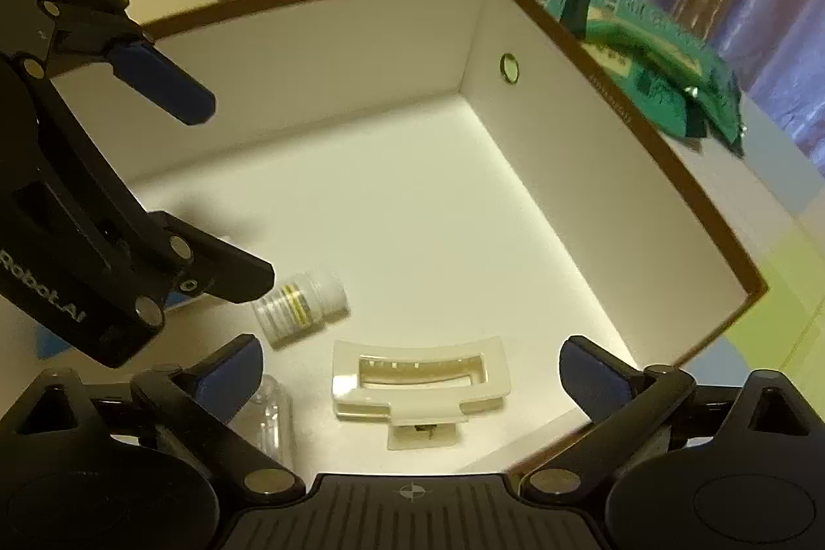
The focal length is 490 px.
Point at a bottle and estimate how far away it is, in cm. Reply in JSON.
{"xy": [309, 297], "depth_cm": 24.0}
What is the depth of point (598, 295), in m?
0.279
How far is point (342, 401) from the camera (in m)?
0.215
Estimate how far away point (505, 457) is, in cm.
22.6
